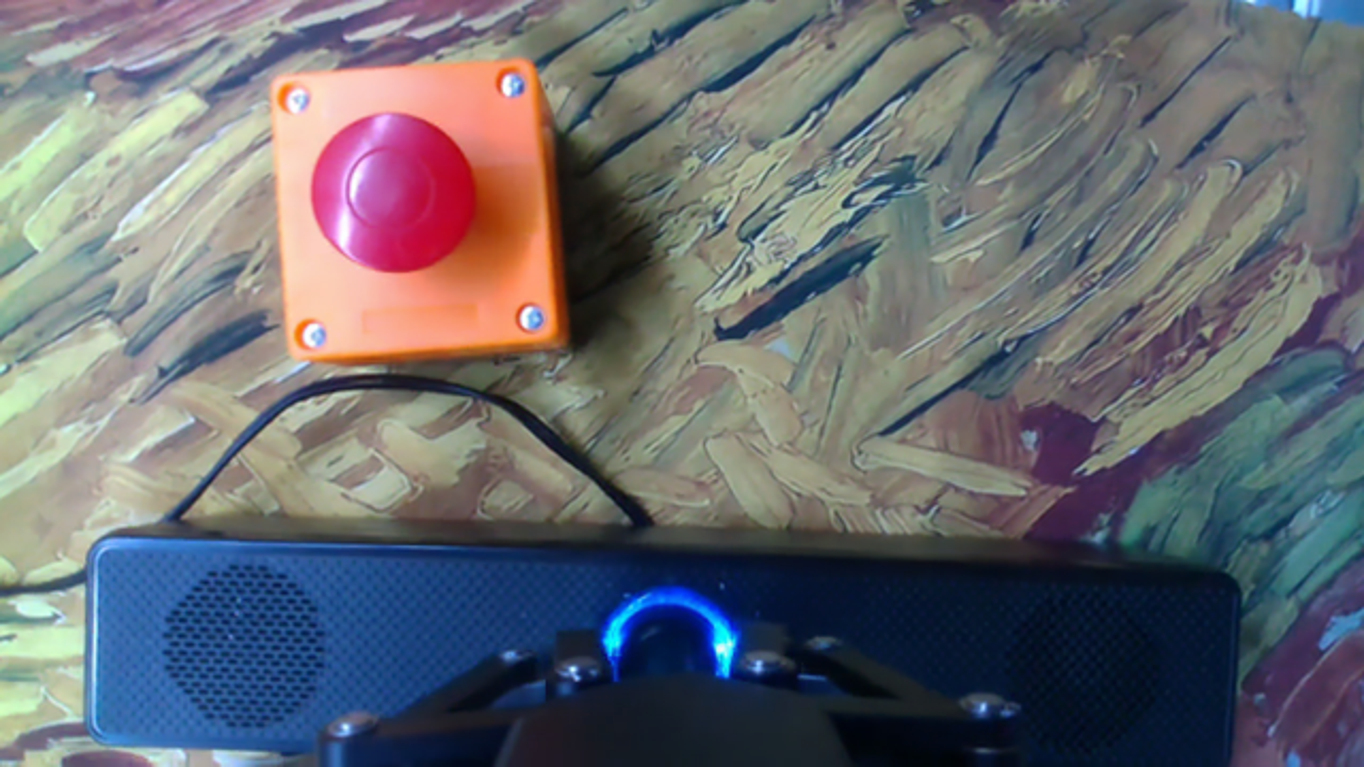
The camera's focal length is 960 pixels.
please estimate depth for the speaker at (258,627)
The speaker at (258,627) sits 26.5 centimeters from the camera.
please estimate depth for the knob at (672,635)
The knob at (672,635) sits 26.2 centimeters from the camera.
please estimate depth for the red push button at (416,203)
The red push button at (416,203) sits 23.8 centimeters from the camera.
For the red push button at (416,203), is its width over 9.7 centimeters? True or false?
False.
